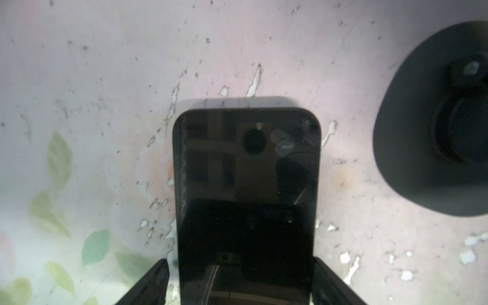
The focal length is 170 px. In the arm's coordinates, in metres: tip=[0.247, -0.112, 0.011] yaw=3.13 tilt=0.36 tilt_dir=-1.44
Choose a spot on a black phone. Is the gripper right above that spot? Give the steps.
Black phone: at (245, 185)
Going straight down, the gripper lands at: (235, 266)
Gap right in the picture ≈ 0.006 m
Gap up in the picture ≈ 0.043 m
Picture right, in the arm's axes = (cos(yaw), sin(yaw)) = (cos(3.13), sin(3.13)) = (-1.000, 0.012)
Picture up, in the arm's axes = (-sin(yaw), cos(yaw)) = (-0.012, -1.000)
Move = gap right · picture right + gap up · picture up = 0.006 · (-1.000, 0.012) + 0.043 · (-0.012, -1.000) = (-0.007, -0.043) m
Target = tip + move = (0.247, -0.112) + (-0.007, -0.043) = (0.240, -0.155) m
Length of the move = √((-0.007)² + (-0.043)²) = 0.044 m
Lined up (within 0.02 m)? 0.044 ≥ 0.02, so no
